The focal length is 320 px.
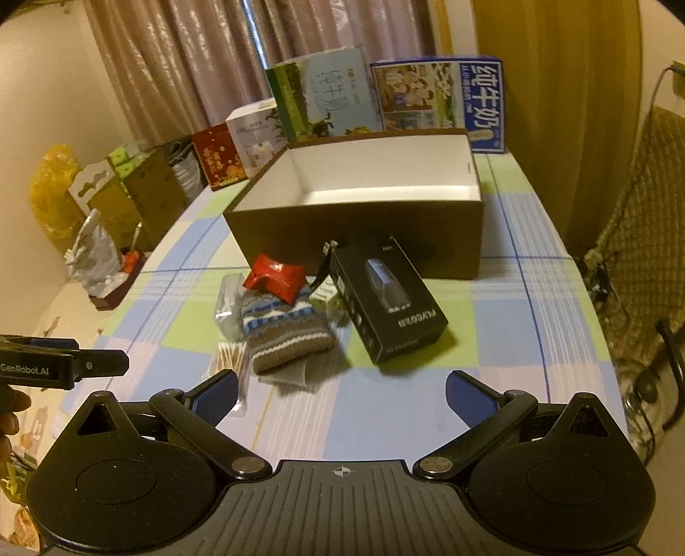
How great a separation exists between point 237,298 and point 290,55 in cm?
142.9

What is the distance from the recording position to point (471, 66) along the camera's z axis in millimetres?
491

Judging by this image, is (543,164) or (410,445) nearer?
(410,445)

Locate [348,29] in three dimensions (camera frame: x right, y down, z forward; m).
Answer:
(0.029, -1.209, 1.079)

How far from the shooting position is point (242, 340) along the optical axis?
39.6cm

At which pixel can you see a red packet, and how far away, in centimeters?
(275,278), 37.2 centimeters

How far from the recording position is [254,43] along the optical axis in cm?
115.2

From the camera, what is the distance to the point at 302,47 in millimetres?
1186

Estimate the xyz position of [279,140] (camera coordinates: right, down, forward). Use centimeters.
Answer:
(-14.4, -36.0, 66.7)

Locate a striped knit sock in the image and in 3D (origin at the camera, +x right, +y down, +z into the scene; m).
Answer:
(287, 329), at (-0.059, 0.036, 0.339)

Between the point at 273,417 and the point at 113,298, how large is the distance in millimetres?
1081

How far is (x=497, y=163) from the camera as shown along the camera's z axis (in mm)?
591

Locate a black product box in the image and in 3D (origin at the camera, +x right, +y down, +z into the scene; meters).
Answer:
(388,299), at (0.047, 0.004, 0.321)

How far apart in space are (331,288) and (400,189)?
0.305 metres

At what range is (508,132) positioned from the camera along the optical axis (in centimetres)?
66.1

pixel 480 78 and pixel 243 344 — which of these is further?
pixel 480 78

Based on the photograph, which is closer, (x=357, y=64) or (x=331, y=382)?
(x=331, y=382)

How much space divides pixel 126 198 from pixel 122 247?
0.789 ft

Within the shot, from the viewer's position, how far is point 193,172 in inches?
60.51

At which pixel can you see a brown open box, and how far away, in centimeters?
(364, 230), 38.4 centimeters

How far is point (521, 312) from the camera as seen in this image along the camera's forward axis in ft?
1.133
